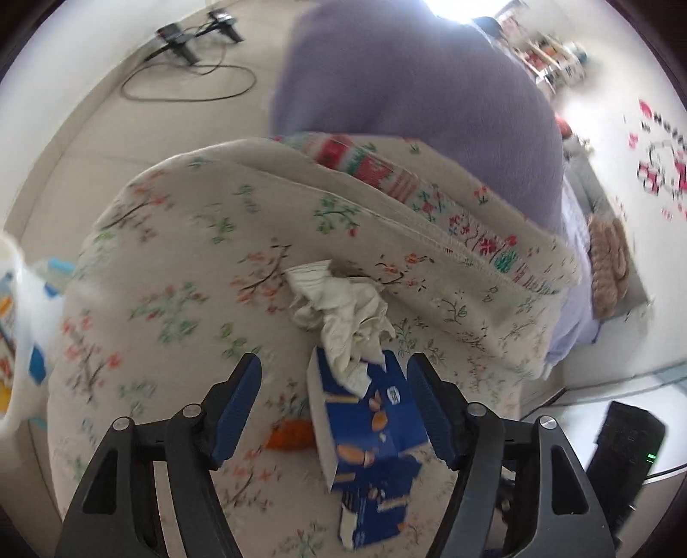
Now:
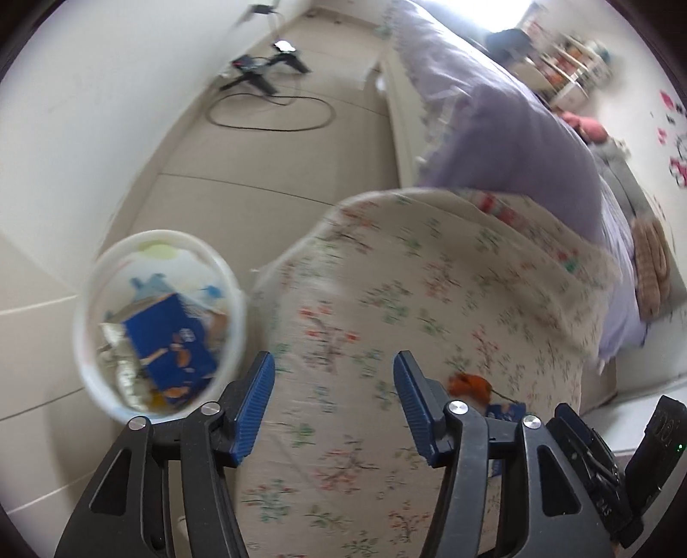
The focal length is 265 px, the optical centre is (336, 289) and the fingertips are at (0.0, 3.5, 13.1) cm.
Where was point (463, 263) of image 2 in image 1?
[301, 253]
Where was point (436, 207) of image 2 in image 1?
[247, 166]
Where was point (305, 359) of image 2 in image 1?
[68, 384]
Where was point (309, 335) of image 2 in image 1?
[71, 355]
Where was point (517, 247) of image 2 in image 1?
[395, 227]
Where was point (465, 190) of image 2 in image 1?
[300, 135]
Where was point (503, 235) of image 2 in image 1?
[366, 205]
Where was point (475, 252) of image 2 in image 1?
[317, 234]
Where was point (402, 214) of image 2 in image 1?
[202, 181]
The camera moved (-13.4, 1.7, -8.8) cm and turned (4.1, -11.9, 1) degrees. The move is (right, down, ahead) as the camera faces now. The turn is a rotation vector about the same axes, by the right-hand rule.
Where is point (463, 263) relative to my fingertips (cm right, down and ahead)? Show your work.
Same point in image 1: (301, 253)
Lens distortion: too large to triangulate
Depth ~ 29.2 cm
Right of the camera ~ 15.3 cm
Down from the camera ~ -3.1 cm
Offset = (right, down, depth) - fingertips = (15.3, -3.1, 29.2) - (0.0, 3.5, 13.1) = (15.3, -6.6, 16.1) cm
Between the fingers? no
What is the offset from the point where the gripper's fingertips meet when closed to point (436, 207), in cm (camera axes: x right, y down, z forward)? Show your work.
Same point in image 1: (247, 166)
Lens distortion: too large to triangulate
Depth ~ 25.8 cm
Right of the camera ~ 10.6 cm
Down from the camera ~ -8.7 cm
Offset = (right, down, depth) - fingertips = (10.6, -8.7, 25.8) - (0.0, 3.5, 13.1) = (10.6, -12.2, 12.7) cm
Between the fingers? no
